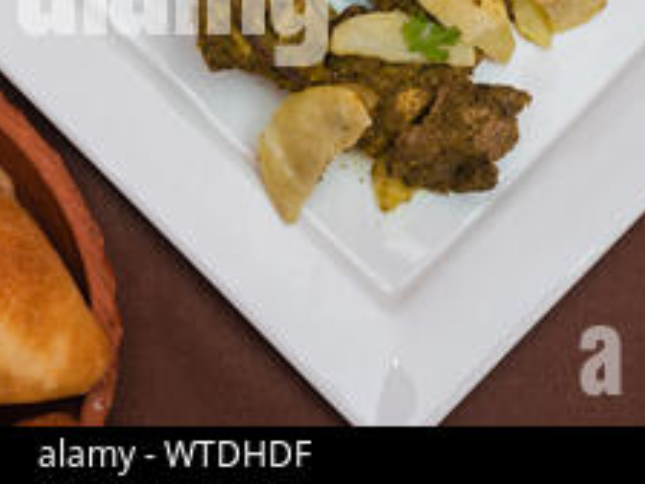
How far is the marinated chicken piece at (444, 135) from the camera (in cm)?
61.1
